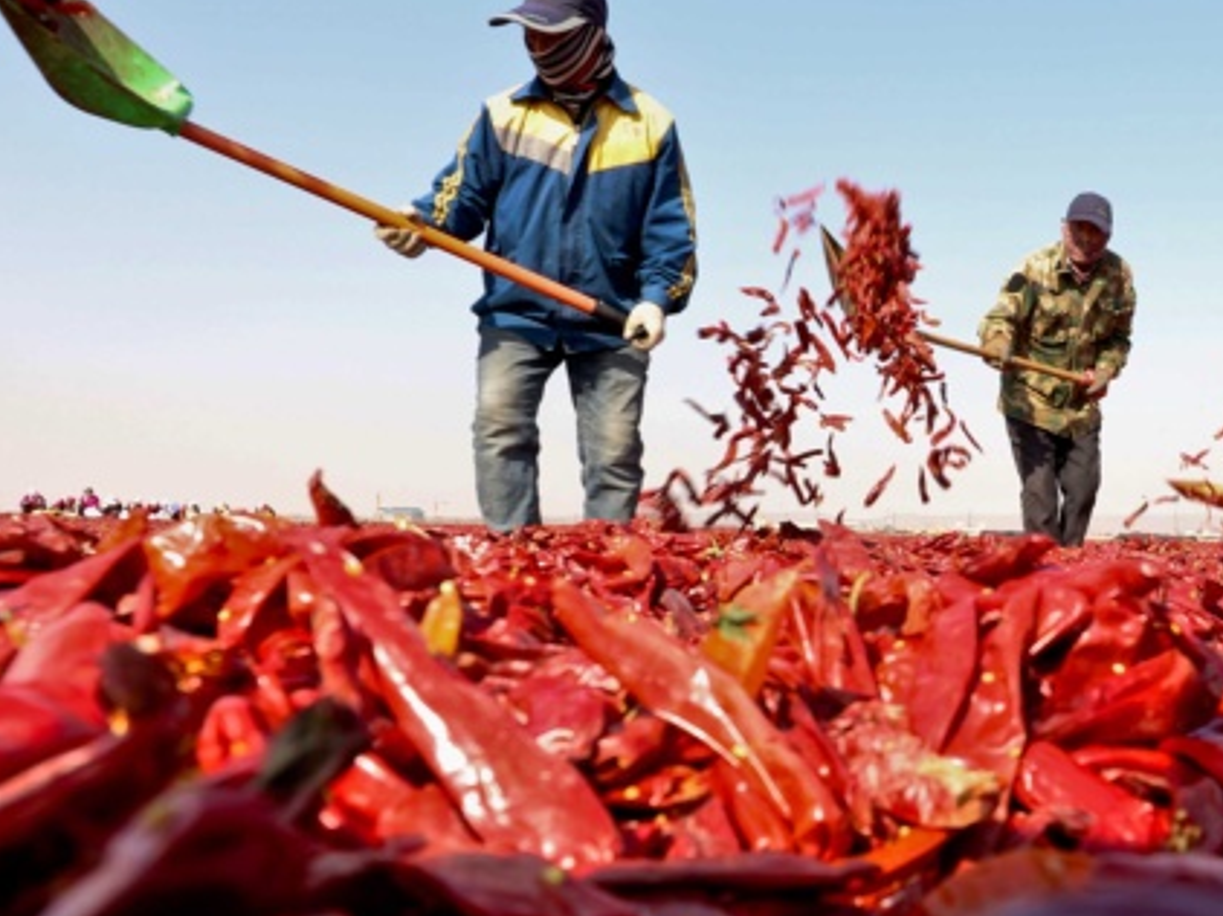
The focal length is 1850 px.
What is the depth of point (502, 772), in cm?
144.5
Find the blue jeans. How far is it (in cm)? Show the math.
Pixel: (520, 439)
Edge pixels: (473, 436), (639, 418)
Apparent size = sqrt((639 - 473)**2 + (436 - 418)**2) = 167 px
Physical size ~ 36.6 cm
Depth = focal length * physical size / apparent size = 1850 * 36.6 / 167 = 405.4 cm
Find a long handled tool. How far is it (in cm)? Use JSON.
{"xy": [169, 102], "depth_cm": 310.6}
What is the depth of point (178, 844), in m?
1.11
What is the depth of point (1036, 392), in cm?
555.5
